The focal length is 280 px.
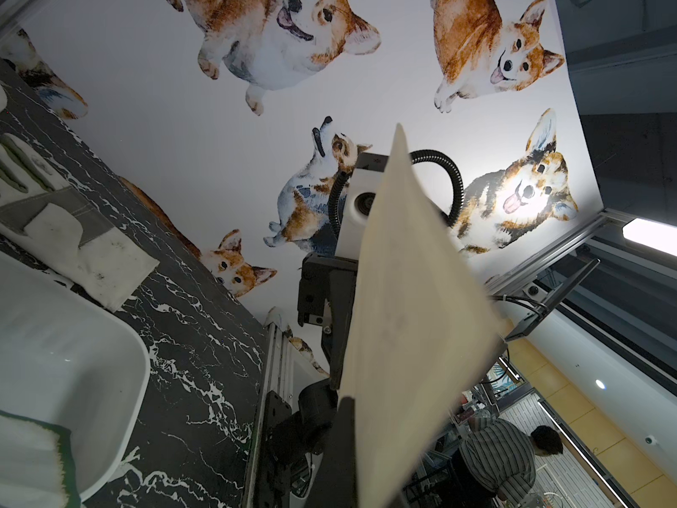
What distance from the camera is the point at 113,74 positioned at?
21.65 inches

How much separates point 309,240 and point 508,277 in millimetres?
577

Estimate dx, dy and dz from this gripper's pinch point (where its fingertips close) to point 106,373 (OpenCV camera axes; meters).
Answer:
(-0.245, 0.067, 0.215)

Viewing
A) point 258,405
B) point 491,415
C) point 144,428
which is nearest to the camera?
point 144,428

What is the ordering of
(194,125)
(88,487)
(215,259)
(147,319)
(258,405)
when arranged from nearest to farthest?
(88,487), (147,319), (258,405), (194,125), (215,259)

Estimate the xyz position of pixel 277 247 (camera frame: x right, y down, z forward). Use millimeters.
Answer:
(-147, -17, 709)

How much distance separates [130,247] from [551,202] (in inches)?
37.82

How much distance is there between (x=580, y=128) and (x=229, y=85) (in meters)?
0.831

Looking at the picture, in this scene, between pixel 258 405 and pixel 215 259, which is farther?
pixel 215 259

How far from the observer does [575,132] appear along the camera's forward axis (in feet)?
2.205

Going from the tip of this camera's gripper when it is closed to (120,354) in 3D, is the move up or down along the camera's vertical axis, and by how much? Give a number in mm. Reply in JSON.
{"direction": "down", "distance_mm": 50}

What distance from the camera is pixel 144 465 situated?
1.084 feet

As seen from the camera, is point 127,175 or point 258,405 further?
point 127,175

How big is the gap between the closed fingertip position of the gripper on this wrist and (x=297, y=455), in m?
0.476

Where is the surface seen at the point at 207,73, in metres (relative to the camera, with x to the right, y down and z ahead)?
(-0.253, -0.331, 0.564)

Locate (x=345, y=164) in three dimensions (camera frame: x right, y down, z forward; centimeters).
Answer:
(1.7, -19.4, 65.2)

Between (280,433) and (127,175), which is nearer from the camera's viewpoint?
(280,433)

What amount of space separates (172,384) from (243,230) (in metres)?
0.349

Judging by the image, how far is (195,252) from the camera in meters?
0.692

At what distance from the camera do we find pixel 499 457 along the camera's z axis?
0.220ft

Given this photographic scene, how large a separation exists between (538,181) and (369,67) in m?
0.513

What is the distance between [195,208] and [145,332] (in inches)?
12.10

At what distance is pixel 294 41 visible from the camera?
55.7 centimetres

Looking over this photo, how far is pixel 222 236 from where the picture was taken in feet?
2.250

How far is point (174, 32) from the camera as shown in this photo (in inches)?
21.06

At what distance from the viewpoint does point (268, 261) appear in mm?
721

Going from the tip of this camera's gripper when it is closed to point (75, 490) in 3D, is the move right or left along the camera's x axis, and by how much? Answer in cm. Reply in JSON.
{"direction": "left", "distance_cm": 20.0}
